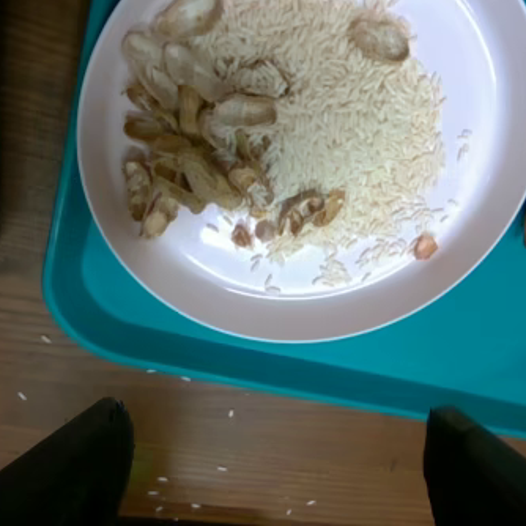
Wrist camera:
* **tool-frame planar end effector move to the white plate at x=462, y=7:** right by 6.9cm, up by 6.8cm
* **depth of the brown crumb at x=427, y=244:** 24.8cm
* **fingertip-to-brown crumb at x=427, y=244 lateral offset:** right by 7.2cm
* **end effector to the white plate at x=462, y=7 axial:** 14.2cm
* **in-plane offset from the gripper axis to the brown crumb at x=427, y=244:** right by 7.2cm, down by 3.8cm
